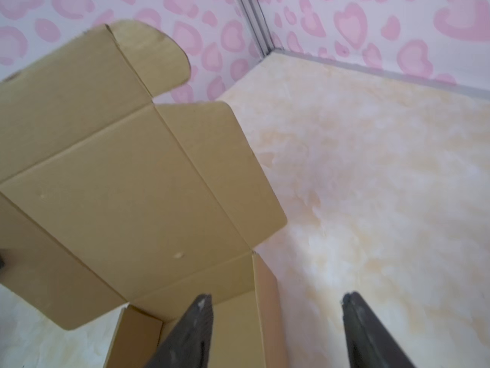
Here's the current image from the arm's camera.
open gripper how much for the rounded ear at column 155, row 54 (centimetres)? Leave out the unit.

3

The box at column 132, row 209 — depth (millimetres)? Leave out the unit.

203

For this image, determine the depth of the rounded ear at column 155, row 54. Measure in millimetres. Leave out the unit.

150

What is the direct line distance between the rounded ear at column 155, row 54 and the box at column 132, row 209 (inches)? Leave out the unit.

5

